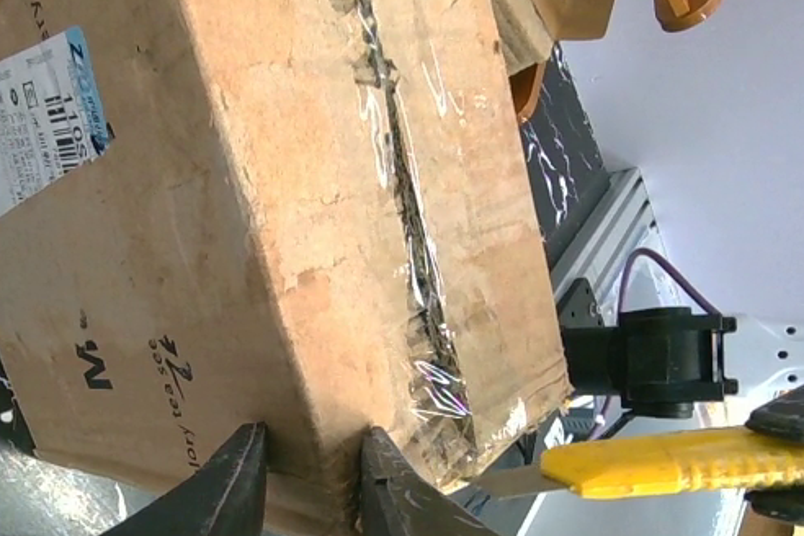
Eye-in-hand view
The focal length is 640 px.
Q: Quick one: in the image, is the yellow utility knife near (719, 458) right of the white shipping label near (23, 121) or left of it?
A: Right
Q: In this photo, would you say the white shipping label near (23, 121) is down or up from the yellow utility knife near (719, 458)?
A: Up
